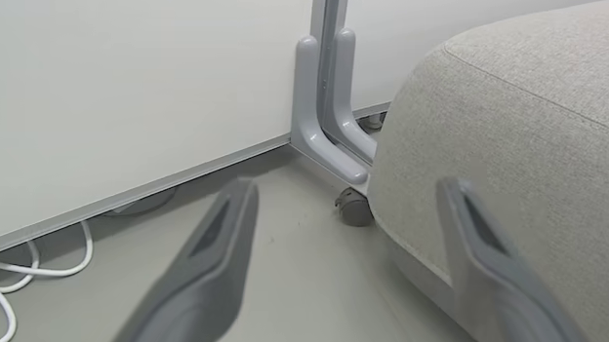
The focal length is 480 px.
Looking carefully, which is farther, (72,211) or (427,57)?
(72,211)

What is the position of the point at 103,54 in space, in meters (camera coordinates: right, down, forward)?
(-0.215, -0.127, 0.539)

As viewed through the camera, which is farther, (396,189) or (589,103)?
(396,189)

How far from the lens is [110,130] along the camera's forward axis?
1.935ft

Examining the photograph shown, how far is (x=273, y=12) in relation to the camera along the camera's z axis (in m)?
0.65

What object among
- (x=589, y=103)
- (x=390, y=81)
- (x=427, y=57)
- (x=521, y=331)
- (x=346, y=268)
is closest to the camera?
(x=521, y=331)

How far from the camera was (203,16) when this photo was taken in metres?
0.59

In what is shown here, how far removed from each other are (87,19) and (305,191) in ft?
1.36

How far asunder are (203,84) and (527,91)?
40.8cm

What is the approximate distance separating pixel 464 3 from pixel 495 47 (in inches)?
20.13

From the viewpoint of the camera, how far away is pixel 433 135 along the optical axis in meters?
0.46

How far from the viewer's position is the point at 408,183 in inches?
19.74

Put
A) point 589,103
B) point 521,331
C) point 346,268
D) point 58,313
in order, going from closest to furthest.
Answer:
point 521,331
point 589,103
point 58,313
point 346,268

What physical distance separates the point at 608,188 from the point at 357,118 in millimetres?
592

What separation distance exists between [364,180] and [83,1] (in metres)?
0.43

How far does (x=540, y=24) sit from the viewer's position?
476mm

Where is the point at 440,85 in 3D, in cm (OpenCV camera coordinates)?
(13.4, -8.4, 45.3)

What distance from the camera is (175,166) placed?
2.225 feet

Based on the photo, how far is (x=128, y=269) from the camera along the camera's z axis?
2.125 ft

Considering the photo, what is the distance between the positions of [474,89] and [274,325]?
363 millimetres

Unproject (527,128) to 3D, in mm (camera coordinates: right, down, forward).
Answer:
(187, -36, 379)

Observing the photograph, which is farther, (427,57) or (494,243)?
(427,57)

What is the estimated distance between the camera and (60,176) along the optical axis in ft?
1.90
